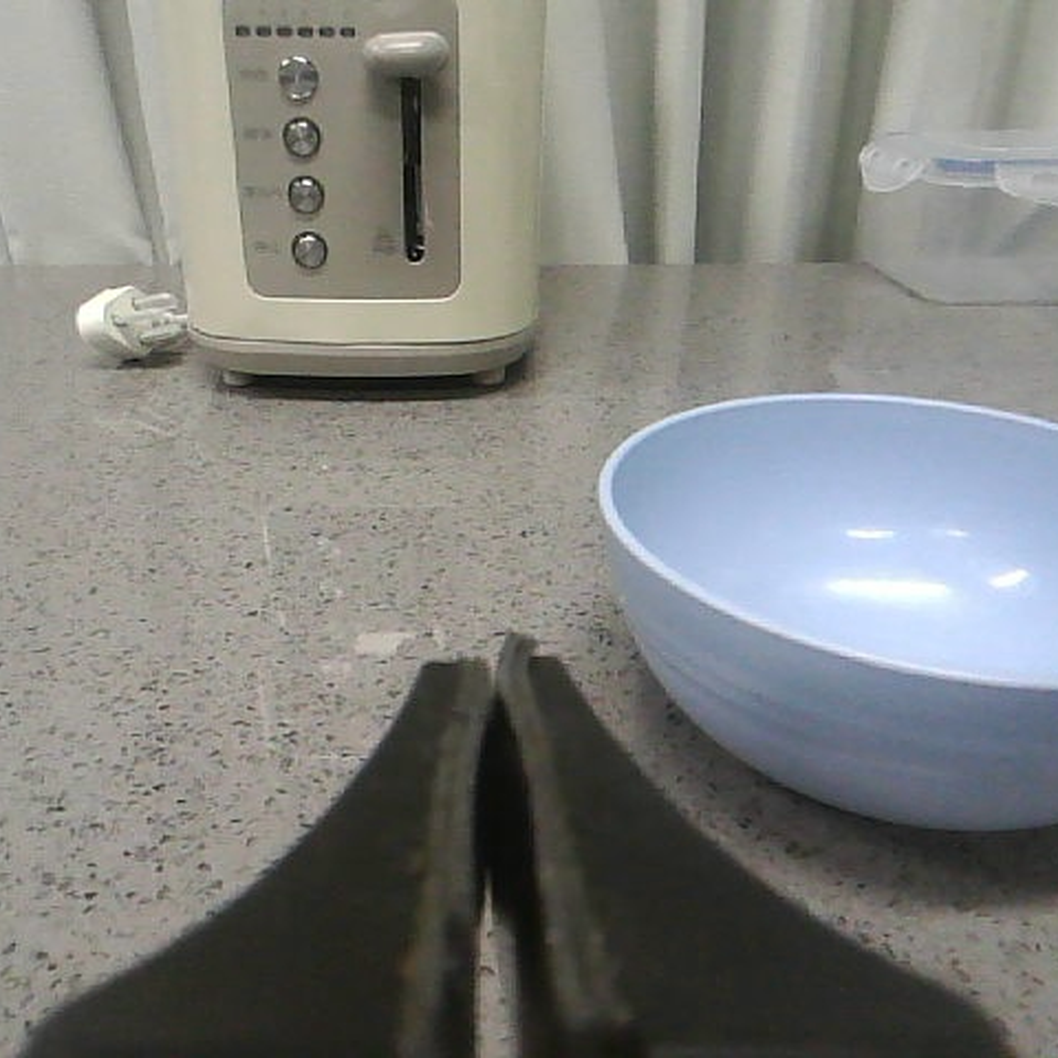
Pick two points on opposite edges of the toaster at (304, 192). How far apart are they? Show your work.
Real size ≈ 14.0 cm
Opposite edges: (177, 192), (538, 192)
Size in the image = 538 − 177 = 361 px
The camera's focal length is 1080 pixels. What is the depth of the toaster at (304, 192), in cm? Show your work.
Depth = focal length × real size ÷ size in the image = 1080 × 14.0 ÷ 361 = 41.9 cm
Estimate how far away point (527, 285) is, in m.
0.444
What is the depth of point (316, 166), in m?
0.401
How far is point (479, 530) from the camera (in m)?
0.340
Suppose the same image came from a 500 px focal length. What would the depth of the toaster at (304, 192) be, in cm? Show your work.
Depth = focal length × real size ÷ size in the image = 500 × 14.0 ÷ 361 = 19.4 cm
